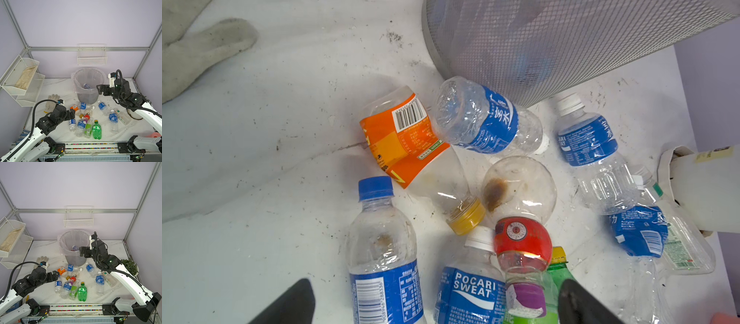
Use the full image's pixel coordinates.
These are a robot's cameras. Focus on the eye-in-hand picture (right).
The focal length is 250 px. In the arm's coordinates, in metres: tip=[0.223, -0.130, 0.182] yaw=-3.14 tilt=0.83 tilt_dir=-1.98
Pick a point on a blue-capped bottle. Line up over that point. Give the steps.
Blue-capped bottle: pixel (383, 280)
Going straight down, the gripper lands at: (378, 262)
Error right in the image ≈ 0.005 m
Error up in the image ≈ -0.012 m
Image right, in the arm's axes = (cos(yaw), sin(yaw)) = (cos(-3.14), sin(-3.14)) = (-1.000, -0.002)
Image up, in the arm's axes = (-sin(yaw), cos(yaw)) = (0.002, -1.000)
Move = error right × image right + error up × image up = 0.005 × (-1.000, -0.002) + (-0.012) × (0.002, -1.000) = (-0.005, 0.012) m
Target = tip + move = (0.223, -0.130) + (-0.005, 0.012) = (0.218, -0.118) m
Distance to move = √((-0.005)² + 0.012²) = 0.013 m
Already lined up (within 0.02 m)? 0.013 < 0.02, so yes
